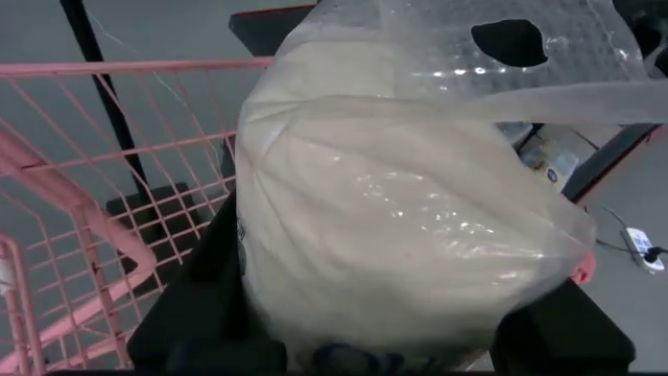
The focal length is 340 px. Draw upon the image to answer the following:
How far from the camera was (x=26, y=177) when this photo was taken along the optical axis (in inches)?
11.96

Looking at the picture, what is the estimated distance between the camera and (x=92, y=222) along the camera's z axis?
38.2 centimetres
